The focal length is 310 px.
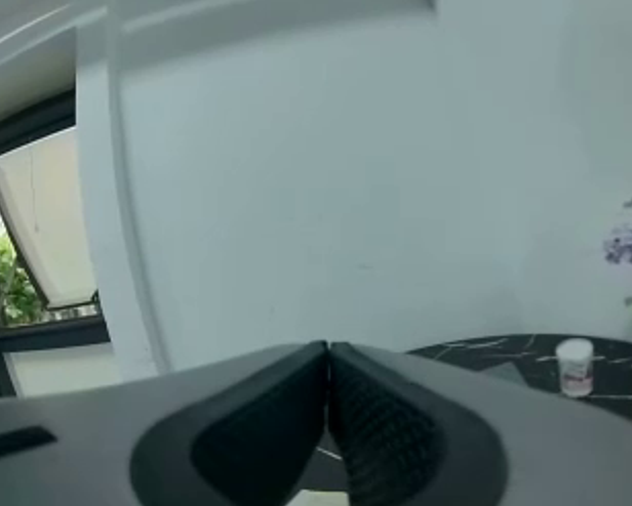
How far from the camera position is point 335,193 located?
0.74 metres

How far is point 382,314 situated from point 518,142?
52.5 centimetres

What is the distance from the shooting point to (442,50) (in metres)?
0.71

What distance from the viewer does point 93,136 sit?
0.66 m

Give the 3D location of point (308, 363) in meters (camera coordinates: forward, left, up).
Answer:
(0.106, 0.003, -0.038)

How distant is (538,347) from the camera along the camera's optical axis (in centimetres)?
55.3

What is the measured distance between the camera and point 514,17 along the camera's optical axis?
1.450 feet

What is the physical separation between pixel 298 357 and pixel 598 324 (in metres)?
0.70

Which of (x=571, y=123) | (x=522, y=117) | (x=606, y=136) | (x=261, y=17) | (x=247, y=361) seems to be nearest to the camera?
(x=247, y=361)

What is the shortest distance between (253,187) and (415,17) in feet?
2.25

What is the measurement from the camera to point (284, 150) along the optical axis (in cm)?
72.3

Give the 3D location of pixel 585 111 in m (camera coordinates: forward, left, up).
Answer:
(0.384, -0.468, 0.222)

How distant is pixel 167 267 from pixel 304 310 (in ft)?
1.16

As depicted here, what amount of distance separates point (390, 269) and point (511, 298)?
365mm

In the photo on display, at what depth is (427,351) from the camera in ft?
2.40

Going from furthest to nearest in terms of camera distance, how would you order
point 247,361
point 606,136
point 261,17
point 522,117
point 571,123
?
point 261,17, point 522,117, point 571,123, point 606,136, point 247,361

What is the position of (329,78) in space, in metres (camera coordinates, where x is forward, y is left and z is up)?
(0.712, -0.032, 0.448)

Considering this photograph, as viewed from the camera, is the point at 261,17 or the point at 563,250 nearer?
the point at 563,250

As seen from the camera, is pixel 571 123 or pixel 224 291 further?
pixel 224 291

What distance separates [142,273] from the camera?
72.9 cm

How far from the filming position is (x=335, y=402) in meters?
0.11

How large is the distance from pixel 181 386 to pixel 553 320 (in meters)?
0.84
